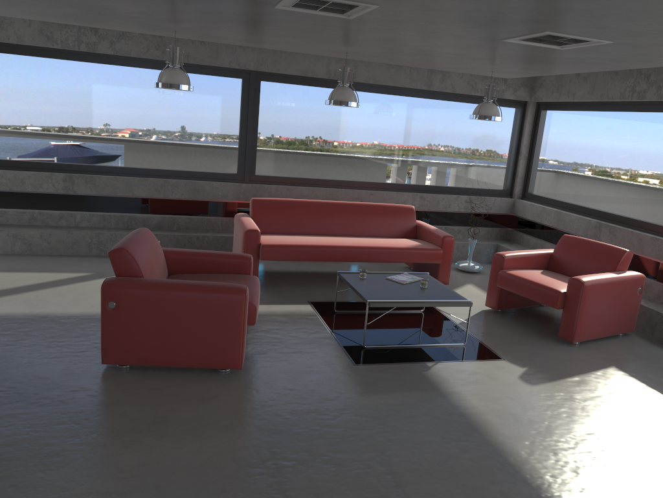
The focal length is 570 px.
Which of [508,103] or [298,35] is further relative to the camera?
[508,103]

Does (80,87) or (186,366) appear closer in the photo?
(186,366)

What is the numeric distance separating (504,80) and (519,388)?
5.48 m

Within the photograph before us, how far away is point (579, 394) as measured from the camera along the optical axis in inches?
178

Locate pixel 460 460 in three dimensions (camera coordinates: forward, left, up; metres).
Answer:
(3.46, -0.77, -1.27)

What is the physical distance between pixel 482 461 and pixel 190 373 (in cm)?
214

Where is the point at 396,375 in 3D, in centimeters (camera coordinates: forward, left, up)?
(456, -52, -100)

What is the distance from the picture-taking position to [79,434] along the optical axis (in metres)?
3.37

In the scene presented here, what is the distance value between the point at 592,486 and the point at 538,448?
0.41 meters

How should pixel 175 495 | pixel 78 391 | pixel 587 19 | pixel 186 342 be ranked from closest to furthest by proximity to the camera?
pixel 175 495 < pixel 587 19 < pixel 78 391 < pixel 186 342

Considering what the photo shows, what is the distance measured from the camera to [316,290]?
659 centimetres

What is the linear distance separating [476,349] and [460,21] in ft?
9.36

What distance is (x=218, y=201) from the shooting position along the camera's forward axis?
7797 mm

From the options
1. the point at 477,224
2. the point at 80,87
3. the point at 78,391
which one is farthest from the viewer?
the point at 477,224

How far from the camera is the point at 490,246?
8757 millimetres

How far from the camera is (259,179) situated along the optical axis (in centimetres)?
797

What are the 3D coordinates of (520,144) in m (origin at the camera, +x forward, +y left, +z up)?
(8.92, -2.93, 1.62)

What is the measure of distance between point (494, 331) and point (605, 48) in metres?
2.77

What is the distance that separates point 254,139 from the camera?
7.82 metres

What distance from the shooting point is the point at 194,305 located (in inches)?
163

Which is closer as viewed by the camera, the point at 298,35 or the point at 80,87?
the point at 298,35

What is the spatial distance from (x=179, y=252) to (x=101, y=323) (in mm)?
1114

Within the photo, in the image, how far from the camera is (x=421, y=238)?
24.9 feet
